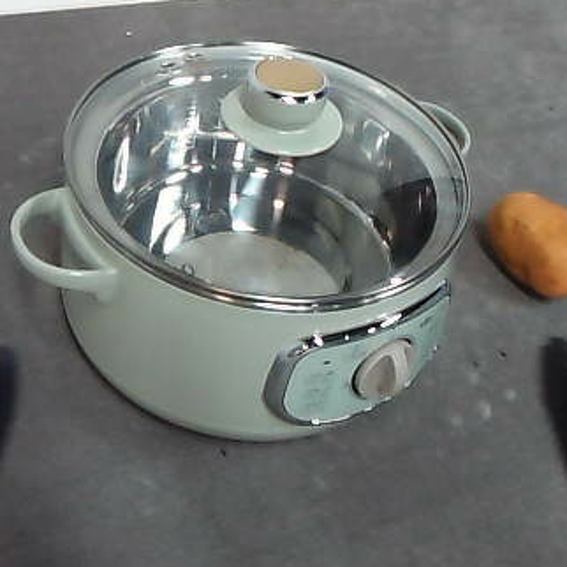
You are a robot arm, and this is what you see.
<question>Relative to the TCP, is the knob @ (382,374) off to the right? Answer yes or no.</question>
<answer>yes</answer>
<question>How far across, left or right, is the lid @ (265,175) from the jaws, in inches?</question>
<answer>Roughly 0.4 in to the left.</answer>
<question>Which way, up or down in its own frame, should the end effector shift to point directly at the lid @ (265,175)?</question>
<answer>In the gripper's frame, pointing straight at the lid @ (265,175) requires the gripper to move down.</answer>
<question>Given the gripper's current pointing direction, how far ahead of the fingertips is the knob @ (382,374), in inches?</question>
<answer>10.1 in forward.</answer>
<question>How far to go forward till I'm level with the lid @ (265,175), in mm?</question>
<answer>About 433 mm, forward only.</answer>
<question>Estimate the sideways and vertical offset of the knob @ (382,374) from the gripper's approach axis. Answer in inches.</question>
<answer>Shift 2.2 in to the right and 6.4 in down.</answer>
